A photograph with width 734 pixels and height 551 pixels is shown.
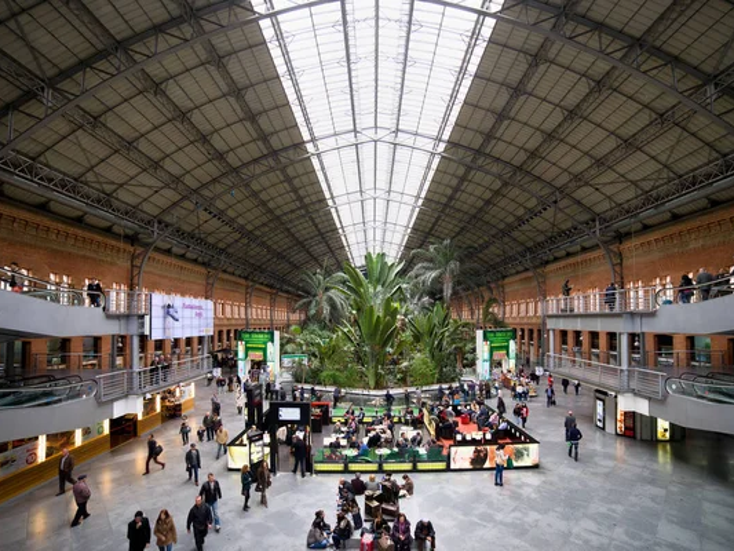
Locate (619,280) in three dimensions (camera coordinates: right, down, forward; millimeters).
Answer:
(15264, 291, 28044)

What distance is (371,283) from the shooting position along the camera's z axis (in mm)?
26608

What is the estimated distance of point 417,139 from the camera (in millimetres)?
28515

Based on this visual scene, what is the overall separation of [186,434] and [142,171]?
40.6 feet

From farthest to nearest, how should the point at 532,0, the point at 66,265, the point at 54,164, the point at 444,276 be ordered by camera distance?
1. the point at 444,276
2. the point at 66,265
3. the point at 54,164
4. the point at 532,0

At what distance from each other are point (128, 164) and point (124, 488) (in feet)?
45.6

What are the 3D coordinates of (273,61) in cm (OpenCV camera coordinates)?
(-374, -856, 1867)

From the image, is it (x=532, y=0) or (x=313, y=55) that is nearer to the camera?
(x=532, y=0)

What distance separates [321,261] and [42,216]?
44.8m

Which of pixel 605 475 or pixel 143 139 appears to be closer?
pixel 605 475

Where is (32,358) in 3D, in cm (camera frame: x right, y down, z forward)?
(-1326, 330, 1861)

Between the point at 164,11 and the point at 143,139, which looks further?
the point at 143,139

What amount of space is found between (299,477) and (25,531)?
6952 mm

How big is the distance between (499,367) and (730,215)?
1791cm

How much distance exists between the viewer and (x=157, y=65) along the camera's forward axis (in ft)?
53.4

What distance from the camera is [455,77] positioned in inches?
812

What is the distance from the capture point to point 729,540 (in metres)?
10.0

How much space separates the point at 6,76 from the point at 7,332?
789 centimetres

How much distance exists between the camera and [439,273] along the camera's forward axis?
130 ft

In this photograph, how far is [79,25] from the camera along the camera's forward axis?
43.3 feet

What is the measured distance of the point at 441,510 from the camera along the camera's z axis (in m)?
11.9

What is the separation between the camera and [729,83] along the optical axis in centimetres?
1334

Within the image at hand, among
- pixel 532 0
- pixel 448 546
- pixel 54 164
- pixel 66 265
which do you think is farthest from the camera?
pixel 66 265
